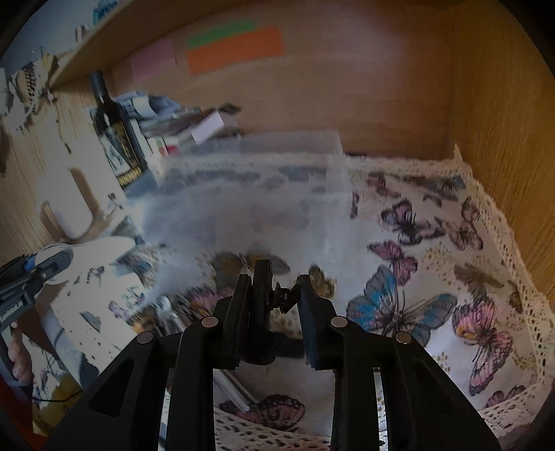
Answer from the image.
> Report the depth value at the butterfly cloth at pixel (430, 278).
15.5 cm from the camera.
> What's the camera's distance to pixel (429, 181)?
Roughly 26.6 cm.
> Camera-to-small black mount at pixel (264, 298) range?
Maybe 10.4 cm.
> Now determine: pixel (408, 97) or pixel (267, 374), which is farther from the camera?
Pixel (408, 97).
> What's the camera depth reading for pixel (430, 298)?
About 13.2 cm.
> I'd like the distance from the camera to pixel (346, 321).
It's about 7.7 cm away.
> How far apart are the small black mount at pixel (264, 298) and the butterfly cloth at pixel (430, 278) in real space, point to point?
Straight line: 15.9 cm.
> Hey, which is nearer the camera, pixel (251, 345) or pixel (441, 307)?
Pixel (251, 345) is closest.
